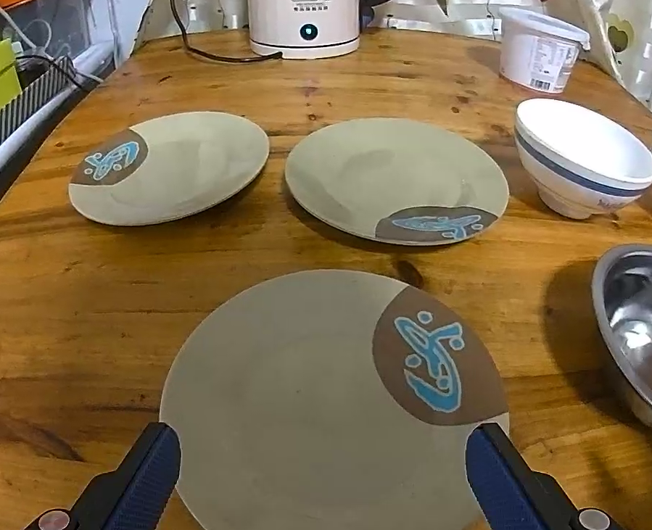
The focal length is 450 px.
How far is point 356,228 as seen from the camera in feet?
0.825

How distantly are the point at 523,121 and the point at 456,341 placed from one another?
0.166m

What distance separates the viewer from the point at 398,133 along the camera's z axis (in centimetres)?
33.6

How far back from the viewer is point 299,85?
447 millimetres

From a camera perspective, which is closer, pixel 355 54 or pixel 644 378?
pixel 644 378

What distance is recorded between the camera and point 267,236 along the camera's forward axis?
10.74 inches

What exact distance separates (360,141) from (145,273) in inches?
7.25

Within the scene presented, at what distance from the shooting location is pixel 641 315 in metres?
0.223

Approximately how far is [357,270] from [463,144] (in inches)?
5.82

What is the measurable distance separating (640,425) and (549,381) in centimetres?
6.0

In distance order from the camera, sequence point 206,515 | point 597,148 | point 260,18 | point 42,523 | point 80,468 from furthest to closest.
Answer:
point 260,18
point 597,148
point 80,468
point 206,515
point 42,523

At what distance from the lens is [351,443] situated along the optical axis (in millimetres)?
177

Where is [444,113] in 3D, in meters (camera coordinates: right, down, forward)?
(0.115, -0.149, 0.406)

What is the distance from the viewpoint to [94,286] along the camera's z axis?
0.244 m

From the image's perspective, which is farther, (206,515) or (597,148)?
(597,148)

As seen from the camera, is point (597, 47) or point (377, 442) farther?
point (597, 47)

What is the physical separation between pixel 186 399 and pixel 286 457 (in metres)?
0.050

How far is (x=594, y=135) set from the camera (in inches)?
11.83

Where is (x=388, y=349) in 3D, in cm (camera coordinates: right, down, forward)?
(3.0, 4.0, 20.9)

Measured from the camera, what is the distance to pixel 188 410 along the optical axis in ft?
0.584

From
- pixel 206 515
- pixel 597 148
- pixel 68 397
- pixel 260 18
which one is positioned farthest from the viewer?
pixel 260 18

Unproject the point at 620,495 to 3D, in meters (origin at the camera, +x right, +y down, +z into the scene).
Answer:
(0.141, 0.104, 0.155)

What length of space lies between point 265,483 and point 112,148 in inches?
11.33
